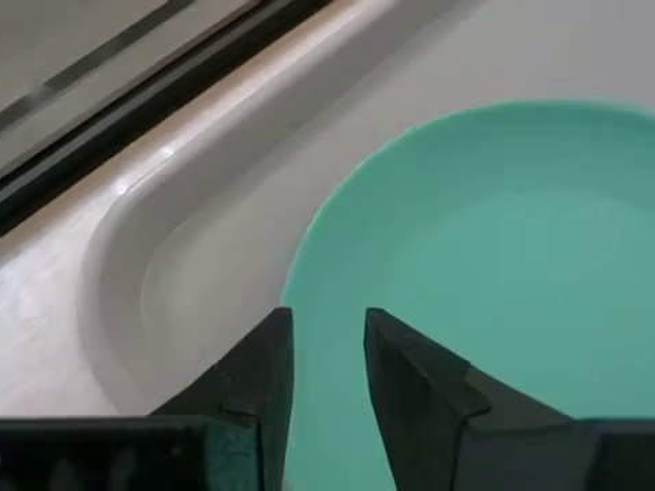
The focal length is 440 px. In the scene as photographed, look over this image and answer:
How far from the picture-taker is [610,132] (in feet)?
0.730

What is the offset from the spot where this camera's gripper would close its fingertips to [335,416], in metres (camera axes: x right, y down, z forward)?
(0.002, 0.053, 0.078)

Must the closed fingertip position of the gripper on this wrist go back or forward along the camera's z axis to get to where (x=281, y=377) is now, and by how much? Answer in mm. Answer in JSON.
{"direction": "back", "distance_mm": 34}

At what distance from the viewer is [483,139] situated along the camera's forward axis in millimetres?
235

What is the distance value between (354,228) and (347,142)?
5.4 cm

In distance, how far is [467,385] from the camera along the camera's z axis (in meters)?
0.069

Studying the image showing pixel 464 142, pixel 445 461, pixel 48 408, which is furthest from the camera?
pixel 464 142

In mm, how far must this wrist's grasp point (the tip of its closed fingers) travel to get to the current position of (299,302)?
95

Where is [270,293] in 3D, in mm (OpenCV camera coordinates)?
(-27, 23, 209)

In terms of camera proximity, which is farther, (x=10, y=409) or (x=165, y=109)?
(x=165, y=109)

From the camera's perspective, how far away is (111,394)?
17.3 centimetres

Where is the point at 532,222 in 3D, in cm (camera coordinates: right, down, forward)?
(9.9, -1.1, 22.2)

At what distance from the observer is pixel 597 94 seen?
0.835ft

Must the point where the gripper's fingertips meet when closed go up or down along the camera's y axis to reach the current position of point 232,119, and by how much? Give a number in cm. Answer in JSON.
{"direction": "up", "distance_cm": 8.5}

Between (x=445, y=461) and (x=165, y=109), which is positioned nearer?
(x=445, y=461)

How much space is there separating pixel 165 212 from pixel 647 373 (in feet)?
0.731

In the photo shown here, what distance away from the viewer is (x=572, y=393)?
192 mm

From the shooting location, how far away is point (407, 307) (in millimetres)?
207

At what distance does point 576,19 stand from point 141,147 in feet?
0.870

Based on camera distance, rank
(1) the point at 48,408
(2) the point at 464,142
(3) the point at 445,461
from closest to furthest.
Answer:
(3) the point at 445,461 → (1) the point at 48,408 → (2) the point at 464,142

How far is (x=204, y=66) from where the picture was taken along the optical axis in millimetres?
247

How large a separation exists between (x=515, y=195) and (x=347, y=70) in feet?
0.377

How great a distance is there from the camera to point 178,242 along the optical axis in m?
0.206

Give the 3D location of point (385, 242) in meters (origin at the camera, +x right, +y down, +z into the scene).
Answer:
(0.028, -0.002, 0.219)

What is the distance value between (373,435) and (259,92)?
0.176 m

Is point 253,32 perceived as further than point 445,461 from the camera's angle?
Yes

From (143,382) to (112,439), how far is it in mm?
159
